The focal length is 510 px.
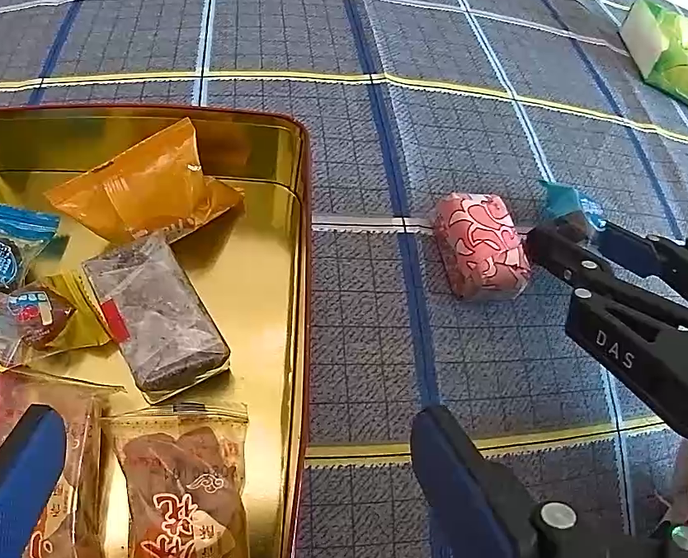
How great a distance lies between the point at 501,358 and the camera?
0.226m

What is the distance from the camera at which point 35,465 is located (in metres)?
0.082

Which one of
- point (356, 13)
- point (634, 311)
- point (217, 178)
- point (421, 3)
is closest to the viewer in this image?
point (634, 311)

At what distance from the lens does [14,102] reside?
250 mm

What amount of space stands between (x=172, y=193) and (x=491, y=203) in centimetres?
14.6

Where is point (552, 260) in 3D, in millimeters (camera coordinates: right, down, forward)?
(102, -8, 231)

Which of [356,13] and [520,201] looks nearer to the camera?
[520,201]

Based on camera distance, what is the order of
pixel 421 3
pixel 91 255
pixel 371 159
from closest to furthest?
pixel 91 255 → pixel 371 159 → pixel 421 3

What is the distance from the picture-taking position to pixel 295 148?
212mm

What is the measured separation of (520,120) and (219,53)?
200 millimetres

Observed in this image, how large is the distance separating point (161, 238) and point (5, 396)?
0.291 feet

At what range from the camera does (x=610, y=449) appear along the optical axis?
21.3 cm

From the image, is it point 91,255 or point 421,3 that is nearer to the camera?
point 91,255

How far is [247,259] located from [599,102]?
303 millimetres

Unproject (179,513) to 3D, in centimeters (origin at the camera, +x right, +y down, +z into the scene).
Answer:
(-5.1, 7.8, 14.9)

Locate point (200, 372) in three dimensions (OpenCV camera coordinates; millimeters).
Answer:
(-51, 34, 177)

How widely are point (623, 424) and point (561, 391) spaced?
0.042m

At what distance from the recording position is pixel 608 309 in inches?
6.94

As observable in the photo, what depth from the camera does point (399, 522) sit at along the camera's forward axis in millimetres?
183

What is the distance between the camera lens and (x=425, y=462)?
104 millimetres

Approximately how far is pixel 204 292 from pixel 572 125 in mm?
272

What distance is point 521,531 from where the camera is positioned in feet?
0.240

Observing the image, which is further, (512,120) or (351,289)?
(512,120)
